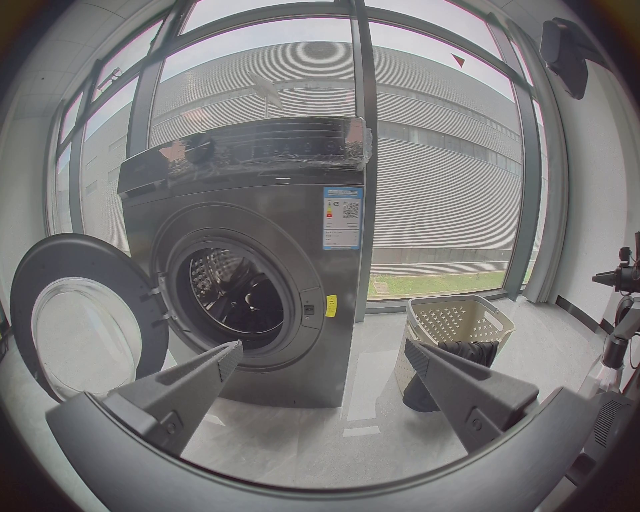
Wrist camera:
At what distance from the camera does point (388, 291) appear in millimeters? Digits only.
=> 1078
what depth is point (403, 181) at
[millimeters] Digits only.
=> 857
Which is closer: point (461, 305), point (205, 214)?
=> point (205, 214)
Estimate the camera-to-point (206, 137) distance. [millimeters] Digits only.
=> 246
